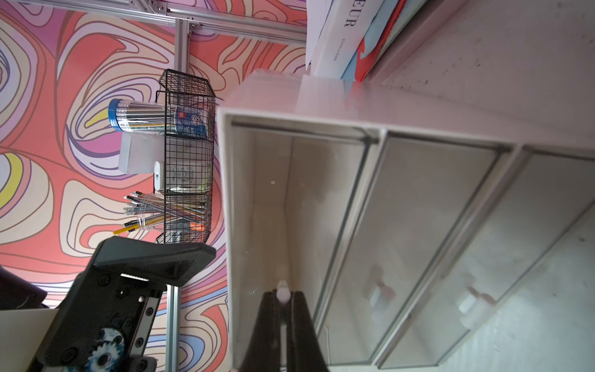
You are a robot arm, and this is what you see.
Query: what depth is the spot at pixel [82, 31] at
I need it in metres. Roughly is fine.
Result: approx. 0.54 metres
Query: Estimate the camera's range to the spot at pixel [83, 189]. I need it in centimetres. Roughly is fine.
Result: approx. 57 centimetres
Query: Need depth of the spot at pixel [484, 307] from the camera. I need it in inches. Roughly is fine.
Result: approx. 5 inches
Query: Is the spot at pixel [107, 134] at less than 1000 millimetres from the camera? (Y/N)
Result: Y
